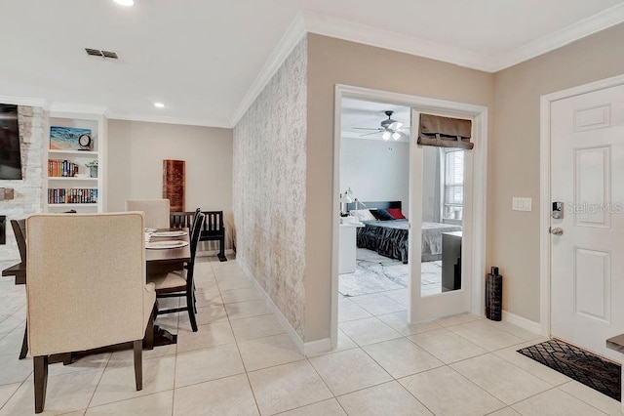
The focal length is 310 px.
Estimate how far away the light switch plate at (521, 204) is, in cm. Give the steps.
Endpoints: (512, 204), (532, 204)
Real size ≈ 18.1 cm
Apparent size = 532 - 512 = 20 px
Depth = focal length * real size / apparent size = 310 * 18.1 / 20 = 280.6 cm
